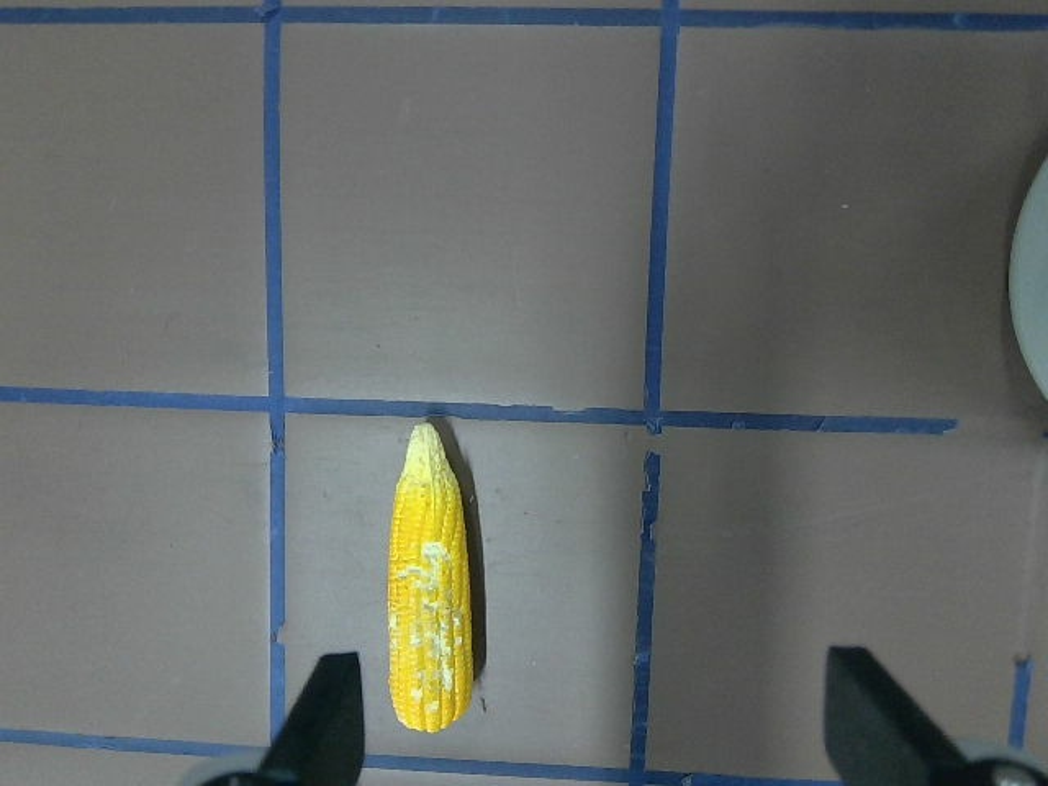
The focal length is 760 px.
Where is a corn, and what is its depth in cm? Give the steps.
Pixel: (431, 642)
Endpoints: (424, 423), (432, 731)
Size in the image = √((432 - 424)² + (731 - 423)²) = 308 px
Physical size ≈ 18.9 cm
Depth = focal length × physical size / size in the image = 760 × 18.9 / 308 = 46.6 cm
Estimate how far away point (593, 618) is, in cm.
49.0
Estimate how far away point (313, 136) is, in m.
0.465
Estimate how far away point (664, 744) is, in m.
0.497
